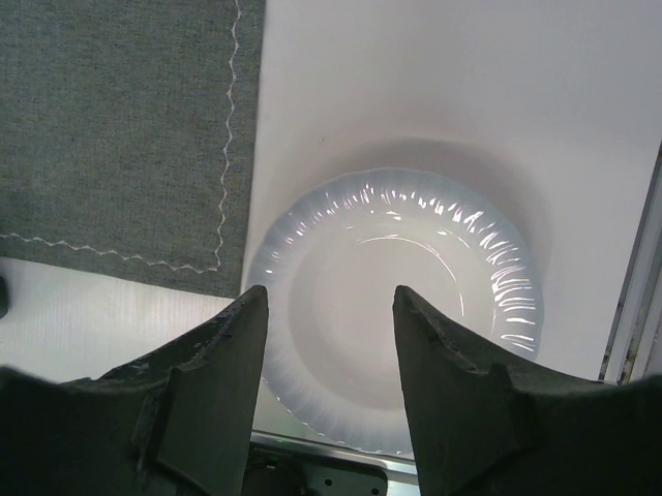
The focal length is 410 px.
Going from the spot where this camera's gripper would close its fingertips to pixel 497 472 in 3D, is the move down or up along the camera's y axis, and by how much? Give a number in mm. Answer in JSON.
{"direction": "down", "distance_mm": 19}

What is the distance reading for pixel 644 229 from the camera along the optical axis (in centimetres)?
29.4

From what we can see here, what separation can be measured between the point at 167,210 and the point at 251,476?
0.743 feet

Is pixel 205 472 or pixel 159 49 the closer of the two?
pixel 205 472

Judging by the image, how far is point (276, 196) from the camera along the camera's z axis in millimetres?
318

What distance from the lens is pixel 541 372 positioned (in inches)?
2.90

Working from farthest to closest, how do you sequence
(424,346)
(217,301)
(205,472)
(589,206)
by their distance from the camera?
(217,301) → (589,206) → (424,346) → (205,472)

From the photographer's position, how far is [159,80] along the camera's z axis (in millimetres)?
313

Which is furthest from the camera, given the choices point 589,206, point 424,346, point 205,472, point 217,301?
point 217,301

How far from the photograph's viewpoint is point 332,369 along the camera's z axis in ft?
1.027

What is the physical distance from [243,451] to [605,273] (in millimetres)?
299

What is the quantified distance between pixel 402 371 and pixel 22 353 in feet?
1.288

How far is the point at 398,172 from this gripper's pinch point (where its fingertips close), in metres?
0.143

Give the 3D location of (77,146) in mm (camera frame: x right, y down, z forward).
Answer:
(-212, -84, 329)

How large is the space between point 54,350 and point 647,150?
509 mm

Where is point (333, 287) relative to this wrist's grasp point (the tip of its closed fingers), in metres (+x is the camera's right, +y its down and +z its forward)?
(0.001, 0.014, 0.163)

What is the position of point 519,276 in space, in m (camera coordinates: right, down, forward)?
(0.128, 0.020, 0.277)

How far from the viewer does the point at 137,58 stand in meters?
0.313

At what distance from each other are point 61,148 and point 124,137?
0.188 ft

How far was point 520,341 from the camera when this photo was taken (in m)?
0.281

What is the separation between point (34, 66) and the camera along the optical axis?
32.3cm

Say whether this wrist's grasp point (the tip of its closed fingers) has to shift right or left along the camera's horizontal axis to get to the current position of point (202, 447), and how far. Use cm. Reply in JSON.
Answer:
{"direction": "left", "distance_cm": 2.3}

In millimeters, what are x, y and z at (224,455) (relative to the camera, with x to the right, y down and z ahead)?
(-24, 46, 90)

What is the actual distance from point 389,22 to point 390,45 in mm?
16

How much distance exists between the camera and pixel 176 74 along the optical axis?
31.1 centimetres
